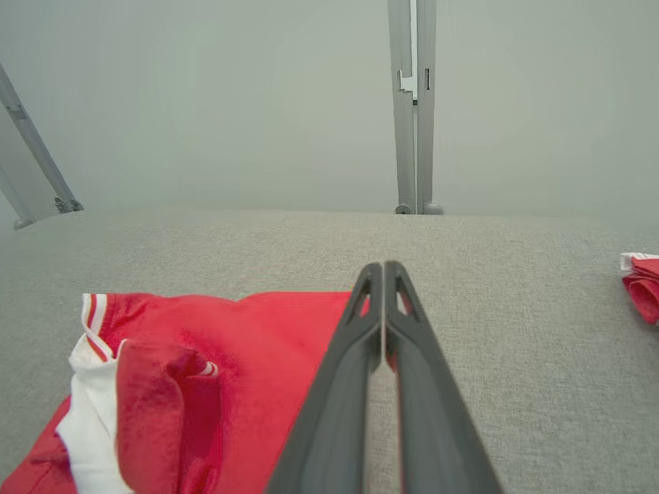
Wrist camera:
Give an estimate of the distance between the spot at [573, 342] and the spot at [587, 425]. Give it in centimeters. 6.4 centimetres
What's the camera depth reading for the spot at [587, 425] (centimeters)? 18.0 centimetres
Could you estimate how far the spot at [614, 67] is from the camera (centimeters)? 47.4 centimetres
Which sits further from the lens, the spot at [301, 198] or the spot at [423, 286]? the spot at [301, 198]
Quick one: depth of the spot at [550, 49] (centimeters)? 49.7 centimetres
